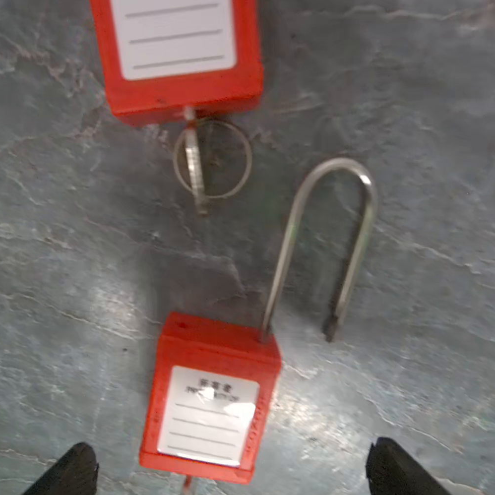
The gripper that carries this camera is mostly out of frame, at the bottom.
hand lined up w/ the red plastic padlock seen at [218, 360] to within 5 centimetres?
yes
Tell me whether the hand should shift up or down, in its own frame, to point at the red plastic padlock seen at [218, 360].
up
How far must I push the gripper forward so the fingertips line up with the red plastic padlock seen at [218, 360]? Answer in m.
around 0.019 metres
